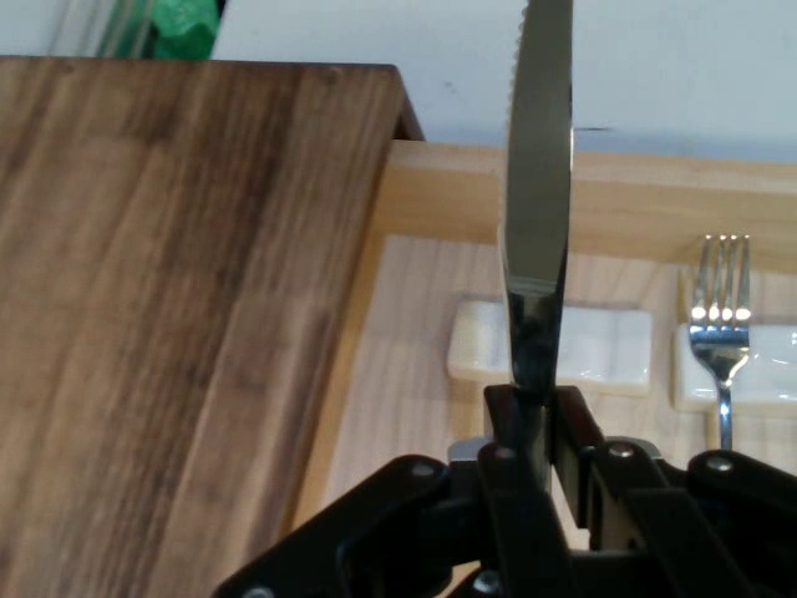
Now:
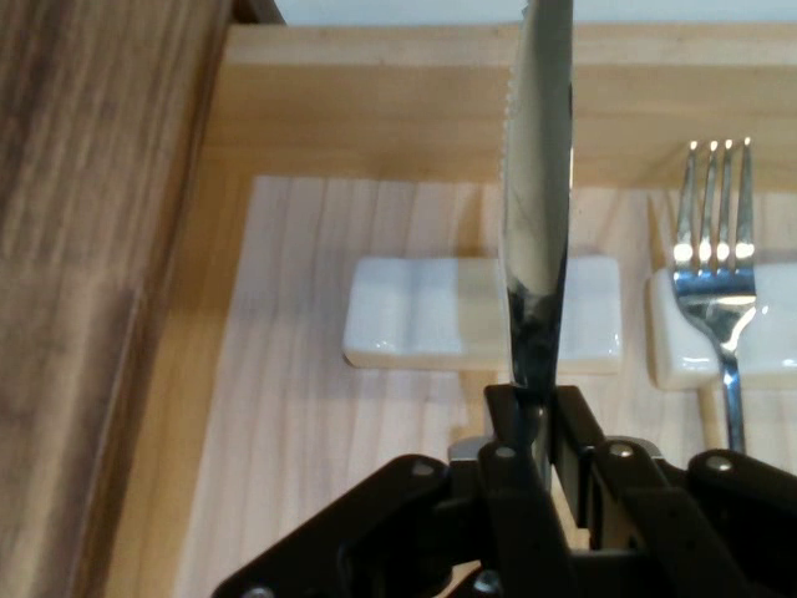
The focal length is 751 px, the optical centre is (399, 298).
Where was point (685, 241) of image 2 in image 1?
[700, 304]
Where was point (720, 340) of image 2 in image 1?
[719, 377]
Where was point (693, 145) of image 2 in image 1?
[708, 236]
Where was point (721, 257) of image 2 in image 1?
[725, 318]
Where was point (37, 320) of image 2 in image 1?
[269, 327]
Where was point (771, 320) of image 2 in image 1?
[760, 366]
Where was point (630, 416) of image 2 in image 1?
[653, 430]
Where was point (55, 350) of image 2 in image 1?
[280, 347]
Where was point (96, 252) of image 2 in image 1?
[306, 287]
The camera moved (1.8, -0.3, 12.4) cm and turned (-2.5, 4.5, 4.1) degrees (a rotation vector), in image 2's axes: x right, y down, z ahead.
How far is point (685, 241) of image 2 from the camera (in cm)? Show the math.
Match in image 1: (700, 304)
Lens distortion: small
With the camera's turn undone = (700, 304) rotated by (2.5, -4.5, -4.1) degrees = (632, 253)
Shift in x = 632 - 685 = -53 px
Pixels from centre = 632 - 399 = 233 px
Depth = (focal length × move right - pixels from centre × move ahead) / shift = (751 × 1.8 - 233 × 12.4) / (-53) = (1351.8 - 2889.2) / (-53) = -1537.4 / (-53) = 29.0 cm
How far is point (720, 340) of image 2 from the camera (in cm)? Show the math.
Match in image 1: (719, 377)
Lens distortion: small
With the camera's turn undone = (719, 377) rotated by (2.5, -4.5, -4.1) degrees = (654, 322)
Shift in x = 654 - 720 = -66 px
Pixels from centre = 654 - 399 = 255 px
Depth = (focal length × move right - pixels from centre × move ahead) / shift = (751 × 1.8 - 255 × 12.4) / (-66) = (1351.8 - 3162) / (-66) = -1810.2 / (-66) = 27.4 cm
